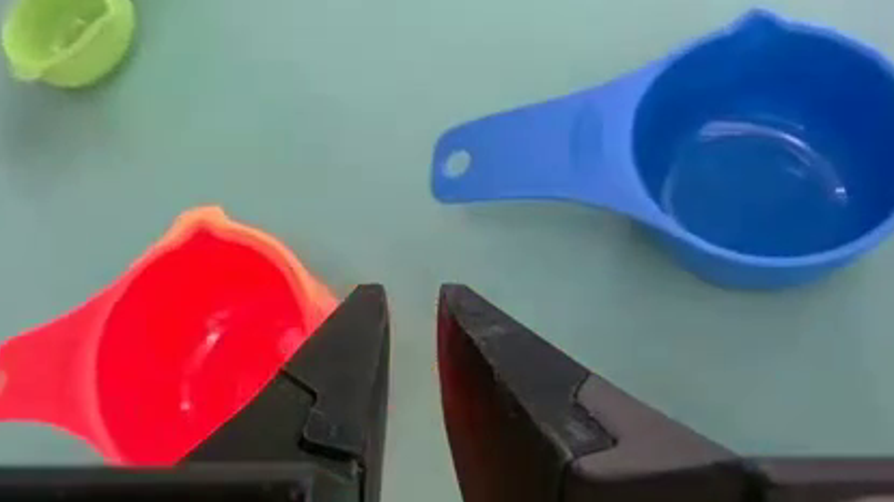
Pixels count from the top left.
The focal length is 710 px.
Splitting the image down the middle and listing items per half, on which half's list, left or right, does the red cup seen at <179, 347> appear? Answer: left
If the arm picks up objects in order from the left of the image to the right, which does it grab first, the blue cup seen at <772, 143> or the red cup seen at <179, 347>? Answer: the red cup
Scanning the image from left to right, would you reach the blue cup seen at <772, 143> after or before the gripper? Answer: after
